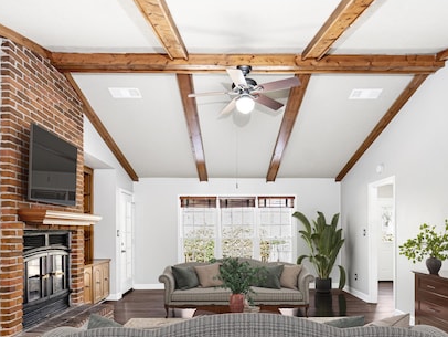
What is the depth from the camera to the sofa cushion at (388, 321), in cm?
234.2
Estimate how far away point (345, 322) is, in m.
2.316
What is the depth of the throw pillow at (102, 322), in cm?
230.1
